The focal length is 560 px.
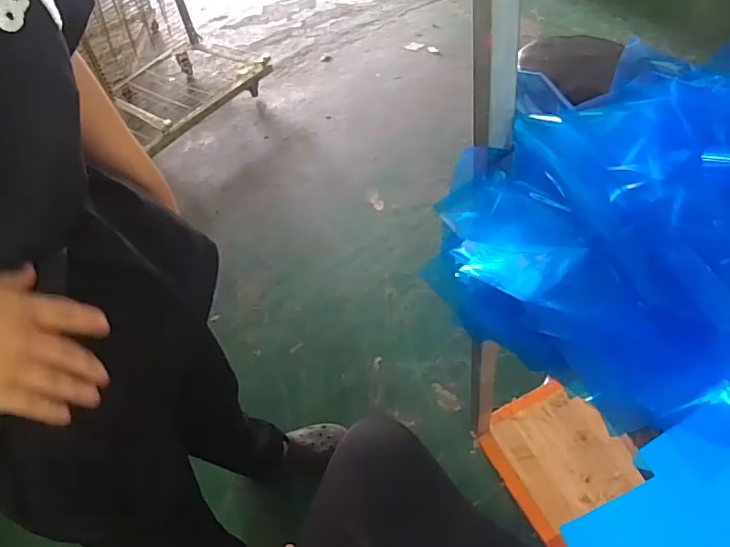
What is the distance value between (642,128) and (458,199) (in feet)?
0.607

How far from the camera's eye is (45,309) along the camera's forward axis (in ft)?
1.001

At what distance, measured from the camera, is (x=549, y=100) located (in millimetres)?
516

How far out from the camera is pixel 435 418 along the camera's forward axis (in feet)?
4.054

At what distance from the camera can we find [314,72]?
225.7 cm

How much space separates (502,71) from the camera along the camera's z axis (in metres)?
0.449

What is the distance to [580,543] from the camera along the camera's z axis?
31.3cm

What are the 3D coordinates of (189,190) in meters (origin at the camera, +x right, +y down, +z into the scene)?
(-0.628, -0.299, 1.922)

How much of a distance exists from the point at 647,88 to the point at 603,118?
58 mm

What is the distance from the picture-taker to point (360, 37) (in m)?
2.417

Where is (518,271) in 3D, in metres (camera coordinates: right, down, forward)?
(0.120, -0.002, 0.429)

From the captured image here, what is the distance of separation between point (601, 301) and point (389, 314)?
3.541ft

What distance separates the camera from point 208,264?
577 mm

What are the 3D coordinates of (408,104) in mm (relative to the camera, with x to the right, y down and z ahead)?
(146, -616, 1977)

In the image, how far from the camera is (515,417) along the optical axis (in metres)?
1.065
